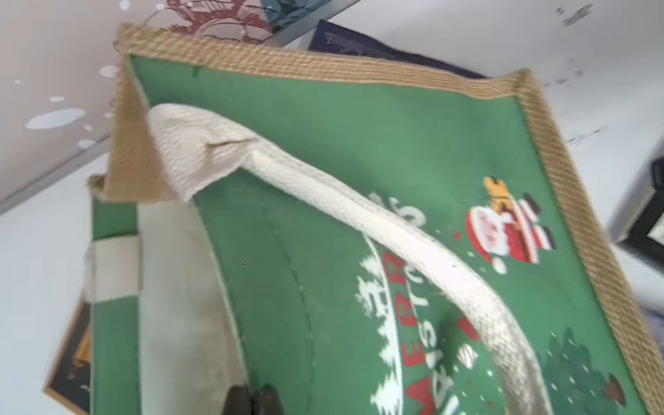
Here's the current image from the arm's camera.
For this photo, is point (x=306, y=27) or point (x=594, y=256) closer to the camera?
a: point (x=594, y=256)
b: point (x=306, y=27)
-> a
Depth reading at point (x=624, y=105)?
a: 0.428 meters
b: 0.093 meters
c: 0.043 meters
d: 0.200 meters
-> a
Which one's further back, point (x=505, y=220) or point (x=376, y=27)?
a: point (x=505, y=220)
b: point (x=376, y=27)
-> b
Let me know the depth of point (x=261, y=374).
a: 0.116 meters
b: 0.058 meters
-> a
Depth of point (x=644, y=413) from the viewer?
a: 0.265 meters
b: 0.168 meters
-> a
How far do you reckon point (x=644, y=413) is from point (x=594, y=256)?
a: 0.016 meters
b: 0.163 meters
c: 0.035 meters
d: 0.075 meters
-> d
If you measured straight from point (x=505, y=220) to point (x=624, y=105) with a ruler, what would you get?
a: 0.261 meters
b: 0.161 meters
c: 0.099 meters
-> a
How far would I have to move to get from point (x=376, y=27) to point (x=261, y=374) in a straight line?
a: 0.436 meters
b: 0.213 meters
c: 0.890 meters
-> a
